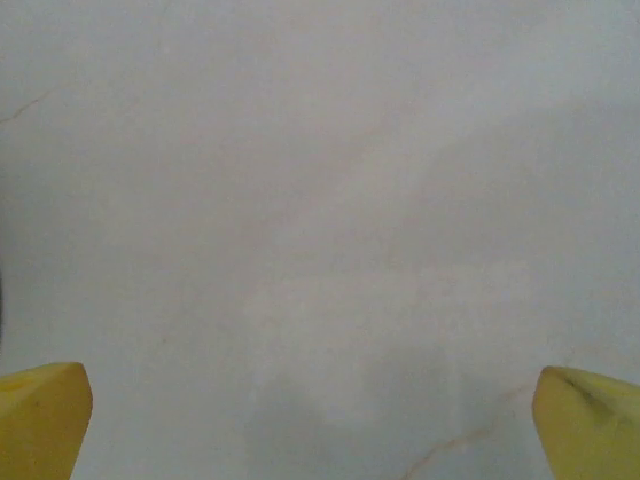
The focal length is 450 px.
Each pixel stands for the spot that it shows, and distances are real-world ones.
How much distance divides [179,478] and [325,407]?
0.059 metres

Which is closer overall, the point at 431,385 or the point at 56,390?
the point at 56,390

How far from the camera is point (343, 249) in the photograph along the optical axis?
0.179m

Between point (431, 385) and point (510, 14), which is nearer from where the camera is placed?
point (431, 385)

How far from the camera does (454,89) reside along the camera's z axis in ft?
0.628

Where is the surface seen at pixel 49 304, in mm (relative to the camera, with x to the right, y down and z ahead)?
(-118, 28, 193)

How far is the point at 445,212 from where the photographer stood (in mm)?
176

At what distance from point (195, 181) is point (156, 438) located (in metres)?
0.106

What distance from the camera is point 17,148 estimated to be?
8.78 inches

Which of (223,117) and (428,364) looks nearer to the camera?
(428,364)

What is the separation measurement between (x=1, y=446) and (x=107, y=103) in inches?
7.59

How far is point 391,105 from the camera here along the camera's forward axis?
0.637ft

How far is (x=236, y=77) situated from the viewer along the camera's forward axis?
8.38 inches

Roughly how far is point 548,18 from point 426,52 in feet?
0.176

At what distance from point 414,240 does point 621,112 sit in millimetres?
95

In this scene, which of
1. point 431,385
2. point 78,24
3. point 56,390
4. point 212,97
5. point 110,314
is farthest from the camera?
point 78,24

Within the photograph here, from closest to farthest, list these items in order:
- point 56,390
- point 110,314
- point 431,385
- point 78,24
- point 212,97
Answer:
1. point 56,390
2. point 431,385
3. point 110,314
4. point 212,97
5. point 78,24

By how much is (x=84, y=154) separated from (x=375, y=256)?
0.150m

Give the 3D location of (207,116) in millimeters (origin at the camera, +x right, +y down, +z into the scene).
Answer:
(-53, -58, 209)

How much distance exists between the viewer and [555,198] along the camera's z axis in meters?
0.171

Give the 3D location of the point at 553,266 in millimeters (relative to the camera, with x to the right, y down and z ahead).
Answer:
(84, 9, 164)

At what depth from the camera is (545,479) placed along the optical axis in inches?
5.72

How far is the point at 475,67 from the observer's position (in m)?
0.193
